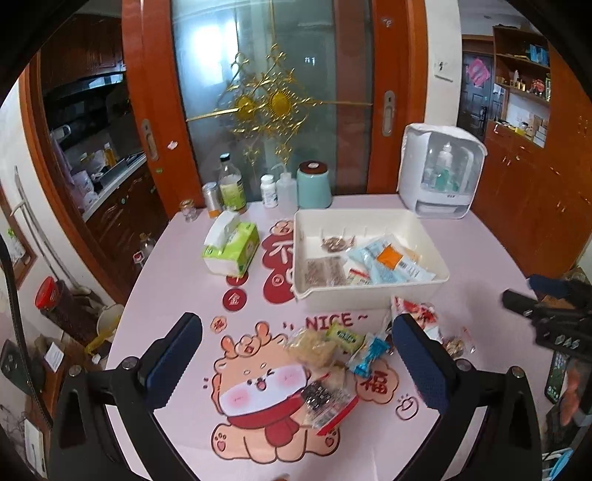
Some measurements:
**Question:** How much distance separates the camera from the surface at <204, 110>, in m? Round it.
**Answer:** 0.57 m

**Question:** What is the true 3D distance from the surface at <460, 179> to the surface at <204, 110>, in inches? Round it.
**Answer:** 33 in

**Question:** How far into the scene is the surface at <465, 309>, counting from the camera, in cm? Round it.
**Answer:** 40 cm

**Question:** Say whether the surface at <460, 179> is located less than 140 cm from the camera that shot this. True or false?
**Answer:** true

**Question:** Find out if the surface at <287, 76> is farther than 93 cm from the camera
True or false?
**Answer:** false

